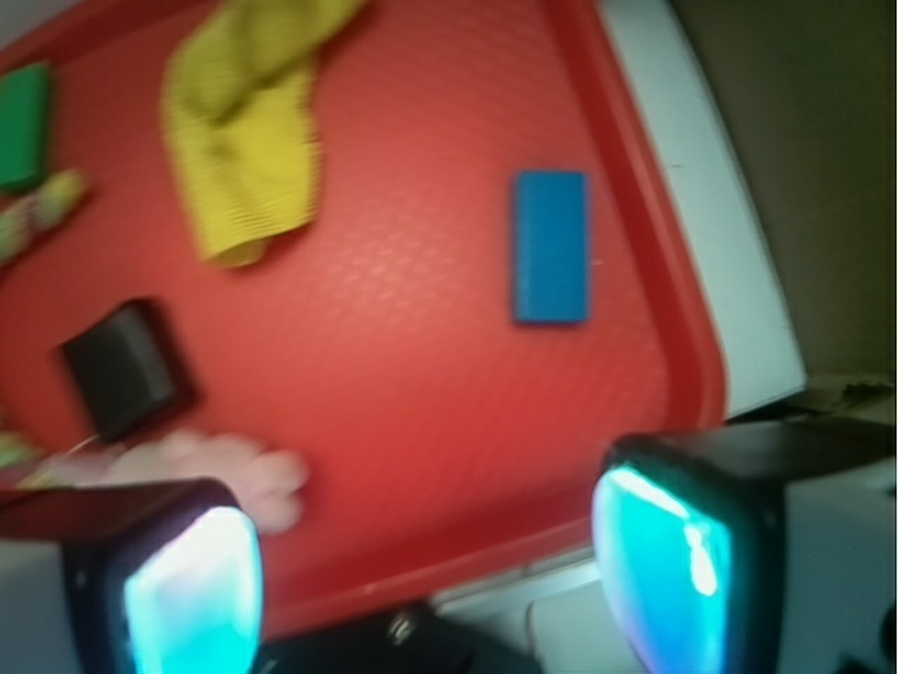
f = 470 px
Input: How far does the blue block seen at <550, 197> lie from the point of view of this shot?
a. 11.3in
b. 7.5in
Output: b. 7.5in
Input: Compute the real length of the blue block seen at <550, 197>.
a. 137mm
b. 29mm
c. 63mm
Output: c. 63mm
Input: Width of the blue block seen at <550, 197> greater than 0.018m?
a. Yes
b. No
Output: a. Yes
